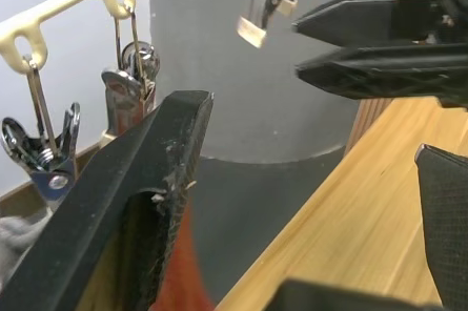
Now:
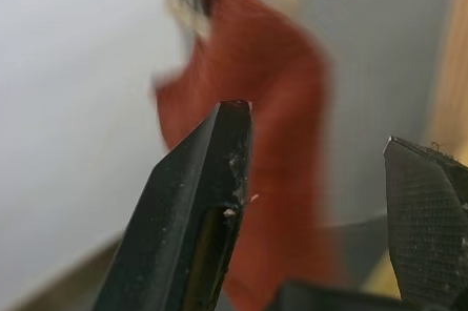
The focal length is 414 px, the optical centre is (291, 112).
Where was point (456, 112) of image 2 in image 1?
hidden
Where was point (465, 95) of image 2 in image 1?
hidden
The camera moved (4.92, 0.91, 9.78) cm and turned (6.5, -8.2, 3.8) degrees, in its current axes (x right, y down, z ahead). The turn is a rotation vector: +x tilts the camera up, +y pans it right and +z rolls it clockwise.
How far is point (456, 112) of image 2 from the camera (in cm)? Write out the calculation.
Match in image 1: hidden, so can't triangulate
Depth by eye: about 60.1 cm
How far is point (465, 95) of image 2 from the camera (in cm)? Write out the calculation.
Match in image 1: hidden, so can't triangulate
Depth by eye: about 49.6 cm
